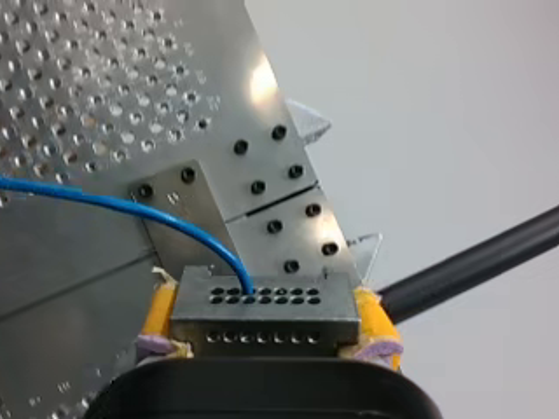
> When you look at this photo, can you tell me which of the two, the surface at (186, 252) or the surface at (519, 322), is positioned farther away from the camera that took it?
The surface at (519, 322)
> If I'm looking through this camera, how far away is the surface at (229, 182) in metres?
0.366m
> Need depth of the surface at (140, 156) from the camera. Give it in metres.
0.355m
